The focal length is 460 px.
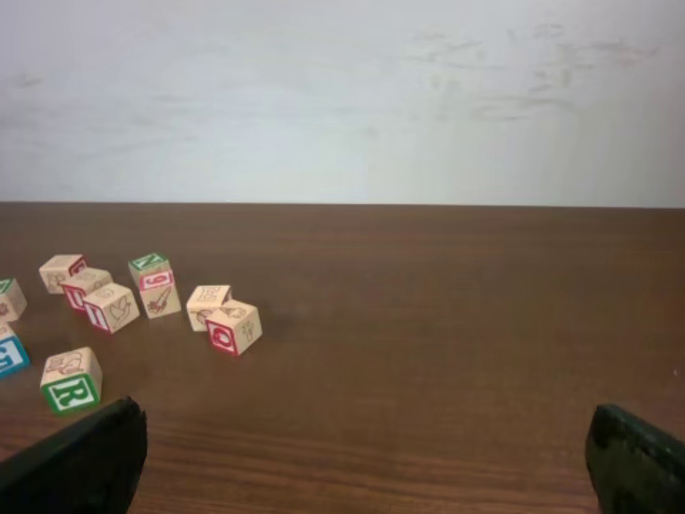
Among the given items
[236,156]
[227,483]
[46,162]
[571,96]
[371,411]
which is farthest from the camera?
[46,162]

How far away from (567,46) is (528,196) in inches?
7.31

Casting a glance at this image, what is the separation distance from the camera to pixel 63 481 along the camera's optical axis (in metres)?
0.073

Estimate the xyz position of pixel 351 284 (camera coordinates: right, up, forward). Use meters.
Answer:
(0.010, -0.028, 0.465)

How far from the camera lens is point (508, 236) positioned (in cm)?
53.4

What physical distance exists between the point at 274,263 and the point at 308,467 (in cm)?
26.4

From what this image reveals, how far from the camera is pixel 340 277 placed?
1.566ft

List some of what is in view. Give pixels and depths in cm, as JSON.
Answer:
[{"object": "pale wall", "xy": [340, 100], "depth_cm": 58.1}]

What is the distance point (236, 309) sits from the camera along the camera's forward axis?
384 mm

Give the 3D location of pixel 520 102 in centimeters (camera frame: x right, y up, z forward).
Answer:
(21.5, 18.8, 54.8)

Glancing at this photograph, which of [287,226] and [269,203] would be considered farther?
[269,203]

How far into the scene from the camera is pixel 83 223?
2.110ft

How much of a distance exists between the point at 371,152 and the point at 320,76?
0.114 metres

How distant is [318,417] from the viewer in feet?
1.051

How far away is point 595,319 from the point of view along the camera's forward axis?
0.391 m

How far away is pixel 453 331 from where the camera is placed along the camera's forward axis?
0.389 metres

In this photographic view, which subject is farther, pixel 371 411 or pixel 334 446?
pixel 371 411

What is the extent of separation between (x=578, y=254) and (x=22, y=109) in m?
0.745
